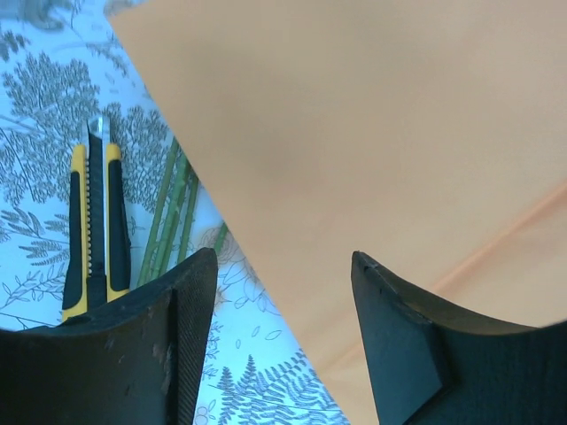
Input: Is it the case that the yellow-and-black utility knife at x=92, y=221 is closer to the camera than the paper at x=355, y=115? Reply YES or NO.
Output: YES
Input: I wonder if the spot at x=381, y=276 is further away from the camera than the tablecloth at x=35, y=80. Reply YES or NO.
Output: NO
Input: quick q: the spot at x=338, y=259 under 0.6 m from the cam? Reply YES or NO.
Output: YES
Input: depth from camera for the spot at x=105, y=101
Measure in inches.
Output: 10 in
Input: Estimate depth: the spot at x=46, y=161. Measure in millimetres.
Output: 235 mm
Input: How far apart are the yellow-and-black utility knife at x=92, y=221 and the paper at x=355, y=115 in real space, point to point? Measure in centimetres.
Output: 21 cm
